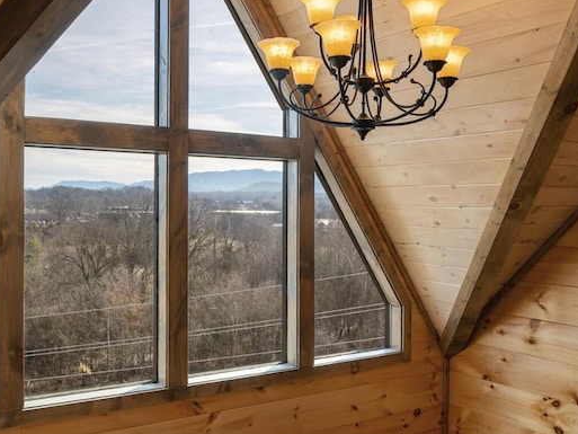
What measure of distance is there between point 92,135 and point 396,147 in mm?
1377

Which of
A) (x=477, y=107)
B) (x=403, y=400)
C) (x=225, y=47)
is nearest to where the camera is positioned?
(x=477, y=107)

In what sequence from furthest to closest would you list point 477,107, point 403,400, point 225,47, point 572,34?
point 403,400 → point 225,47 → point 477,107 → point 572,34

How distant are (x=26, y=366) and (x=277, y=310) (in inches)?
49.4

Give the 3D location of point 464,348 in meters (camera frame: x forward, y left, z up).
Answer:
(3.73, -1.03, -0.77)

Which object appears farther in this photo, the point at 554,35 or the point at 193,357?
the point at 193,357

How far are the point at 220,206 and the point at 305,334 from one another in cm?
80

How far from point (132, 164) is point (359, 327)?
162cm

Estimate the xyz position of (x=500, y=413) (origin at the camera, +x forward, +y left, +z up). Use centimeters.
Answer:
(352, -117, -108)

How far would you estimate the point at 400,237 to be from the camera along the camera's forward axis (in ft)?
11.2

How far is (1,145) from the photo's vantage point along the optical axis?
2.39 metres

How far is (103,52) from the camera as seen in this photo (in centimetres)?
268

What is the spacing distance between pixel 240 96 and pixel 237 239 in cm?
71

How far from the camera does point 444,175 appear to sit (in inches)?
114

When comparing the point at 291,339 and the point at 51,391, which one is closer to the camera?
the point at 51,391

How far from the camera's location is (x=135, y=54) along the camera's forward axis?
2761 mm

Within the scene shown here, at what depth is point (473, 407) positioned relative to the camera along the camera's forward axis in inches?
144

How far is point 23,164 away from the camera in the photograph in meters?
2.44

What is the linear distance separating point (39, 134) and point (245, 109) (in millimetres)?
1006

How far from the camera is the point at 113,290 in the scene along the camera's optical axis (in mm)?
2751

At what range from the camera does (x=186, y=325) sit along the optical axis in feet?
9.34

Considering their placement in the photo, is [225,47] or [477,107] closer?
[477,107]

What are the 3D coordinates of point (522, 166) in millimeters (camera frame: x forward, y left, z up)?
(2546, -932, 203)
